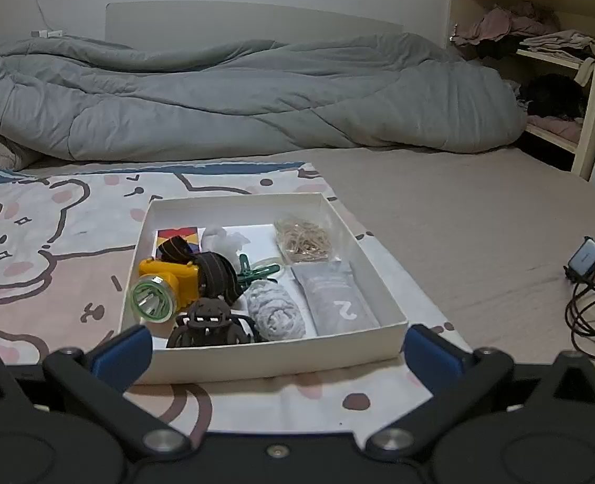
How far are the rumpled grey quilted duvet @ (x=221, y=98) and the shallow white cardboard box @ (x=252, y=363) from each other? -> Approx. 769 millimeters
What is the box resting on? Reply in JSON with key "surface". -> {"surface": "patterned cloth"}
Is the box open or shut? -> The box is open.
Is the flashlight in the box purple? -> No, it's yellow.
